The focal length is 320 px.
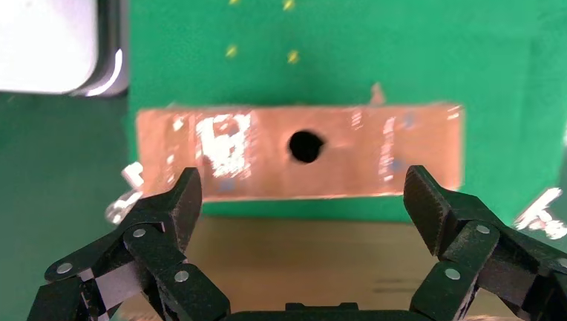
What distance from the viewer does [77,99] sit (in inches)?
14.78

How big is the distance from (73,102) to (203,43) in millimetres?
171

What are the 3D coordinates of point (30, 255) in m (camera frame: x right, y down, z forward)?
(-0.321, 0.121, 0.408)

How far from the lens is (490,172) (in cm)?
38.4

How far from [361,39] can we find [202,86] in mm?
187

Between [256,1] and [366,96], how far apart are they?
162 mm

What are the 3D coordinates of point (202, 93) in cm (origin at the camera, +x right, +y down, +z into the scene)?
(-9.3, -7.6, 37.0)

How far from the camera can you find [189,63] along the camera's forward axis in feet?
1.195

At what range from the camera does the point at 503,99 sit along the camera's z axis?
0.370 meters

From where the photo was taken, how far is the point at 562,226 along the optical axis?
15.49 inches

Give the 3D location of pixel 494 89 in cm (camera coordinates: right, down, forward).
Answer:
(24.2, -8.1, 36.8)

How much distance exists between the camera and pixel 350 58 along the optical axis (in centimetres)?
36.2

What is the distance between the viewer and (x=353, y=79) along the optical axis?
366mm

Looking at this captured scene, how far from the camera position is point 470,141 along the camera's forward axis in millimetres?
378

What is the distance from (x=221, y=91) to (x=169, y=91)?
0.197ft

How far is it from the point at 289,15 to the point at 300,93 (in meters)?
0.086

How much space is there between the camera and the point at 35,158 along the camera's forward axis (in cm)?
38.8

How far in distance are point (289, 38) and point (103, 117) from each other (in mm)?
235
